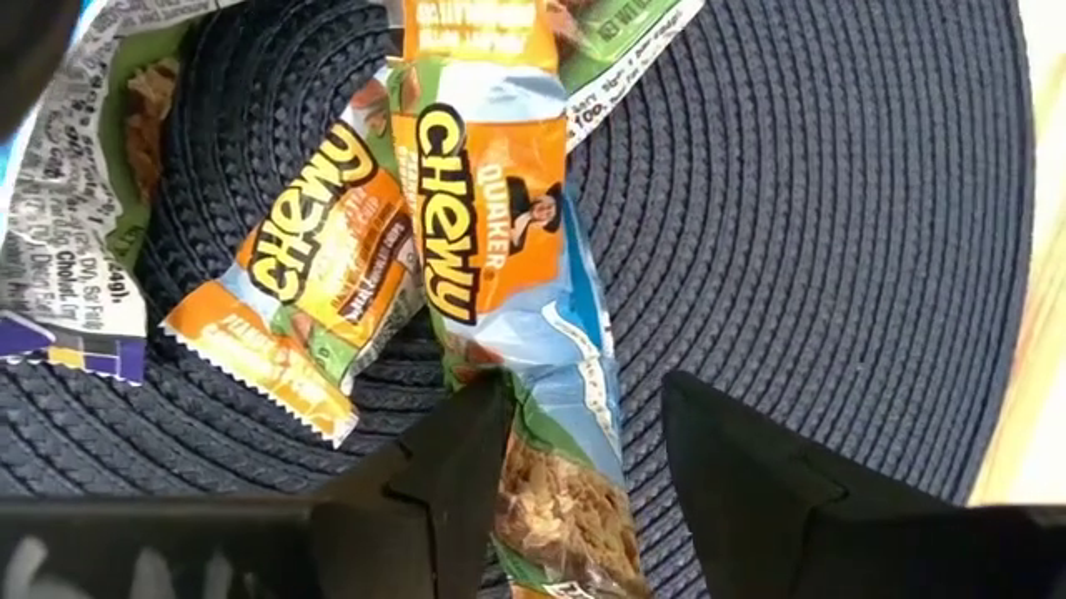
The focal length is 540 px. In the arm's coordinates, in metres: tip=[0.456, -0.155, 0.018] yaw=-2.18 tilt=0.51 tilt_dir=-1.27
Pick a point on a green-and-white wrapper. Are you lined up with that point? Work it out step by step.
Green-and-white wrapper: pixel (75, 185)
Going straight down, the gripper lands at: (586, 399)
Offset right in the picture ≈ -0.091 m
Offset up in the picture ≈ 0.040 m
Picture right, in the arm's axes = (cos(yaw), sin(yaw)) = (cos(-2.18), sin(-2.18)) = (-0.572, -0.820)
Picture up, in the arm's axes = (-sin(yaw), cos(yaw)) = (0.820, -0.572)
Move = offset right × picture right + offset up × picture up = -0.091 × (-0.572, -0.820) + 0.040 × (0.820, -0.572) = (0.085, 0.052) m
New position = tip + move = (0.456, -0.155) + (0.085, 0.052) = (0.541, -0.103) m
Length of the move = √(0.085² + 0.052²) = 0.100 m
Lined up (within 0.02 m)? 0.100 ≥ 0.02, so no
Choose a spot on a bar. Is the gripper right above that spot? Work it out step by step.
Bar: pixel (502, 300)
Going straight down, the gripper lands at: (586, 399)
Offset right in the picture ≈ -0.022 m
Offset up in the picture ≈ 0.019 m
Picture right, in the arm's axes = (cos(yaw), sin(yaw)) = (cos(-2.18), sin(-2.18)) = (-0.572, -0.820)
Picture up, in the arm's axes = (-sin(yaw), cos(yaw)) = (0.820, -0.572)
Move = offset right × picture right + offset up × picture up = -0.022 × (-0.572, -0.820) + 0.019 × (0.820, -0.572) = (0.028, 0.007) m
New position = tip + move = (0.456, -0.155) + (0.028, 0.007) = (0.484, -0.148) m
Length of the move = √(0.028² + 0.007²) = 0.029 m
Lined up (within 0.02 m)? 0.029 ≥ 0.02, so no
